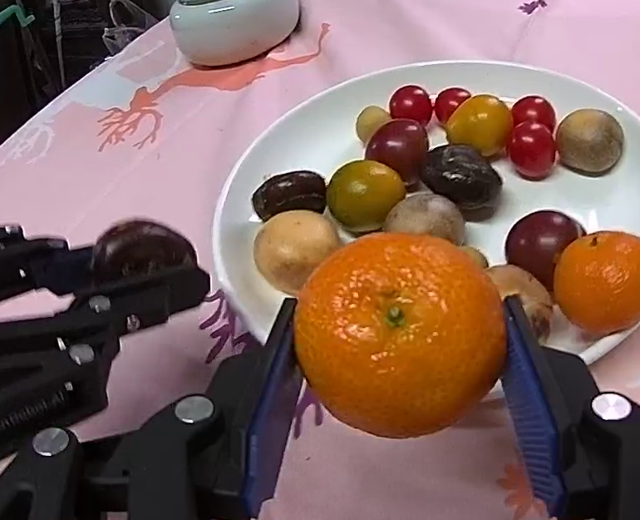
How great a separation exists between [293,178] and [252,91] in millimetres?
188

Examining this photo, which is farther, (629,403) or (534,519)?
(534,519)

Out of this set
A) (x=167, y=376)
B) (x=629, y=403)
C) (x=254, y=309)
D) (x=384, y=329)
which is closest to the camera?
(x=629, y=403)

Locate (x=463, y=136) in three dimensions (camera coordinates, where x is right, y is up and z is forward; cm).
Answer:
(8.5, 7.3, 29.0)

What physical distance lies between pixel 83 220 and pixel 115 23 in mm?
1082

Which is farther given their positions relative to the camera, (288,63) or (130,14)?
(130,14)

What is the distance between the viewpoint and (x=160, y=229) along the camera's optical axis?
18.6 cm

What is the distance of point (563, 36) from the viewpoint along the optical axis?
1.203 feet

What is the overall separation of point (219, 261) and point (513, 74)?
0.231 m

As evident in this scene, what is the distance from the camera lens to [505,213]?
272mm

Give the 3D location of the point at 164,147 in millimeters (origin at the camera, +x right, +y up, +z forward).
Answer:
(-132, 89, 406)

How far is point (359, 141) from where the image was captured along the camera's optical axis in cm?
34.0

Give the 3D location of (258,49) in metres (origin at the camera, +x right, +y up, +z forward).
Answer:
(-0.066, 0.204, 0.475)

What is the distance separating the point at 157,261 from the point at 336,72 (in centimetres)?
29.8

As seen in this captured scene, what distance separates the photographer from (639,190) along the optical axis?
241 mm

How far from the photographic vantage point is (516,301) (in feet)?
0.355

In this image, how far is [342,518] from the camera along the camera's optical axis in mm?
195

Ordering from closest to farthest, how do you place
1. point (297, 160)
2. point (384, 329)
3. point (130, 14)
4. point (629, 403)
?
point (629, 403), point (384, 329), point (297, 160), point (130, 14)

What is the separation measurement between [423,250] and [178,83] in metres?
0.450

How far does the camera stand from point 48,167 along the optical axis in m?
0.430

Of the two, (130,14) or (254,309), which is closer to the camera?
(254,309)

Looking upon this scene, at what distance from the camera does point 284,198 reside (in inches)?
10.58
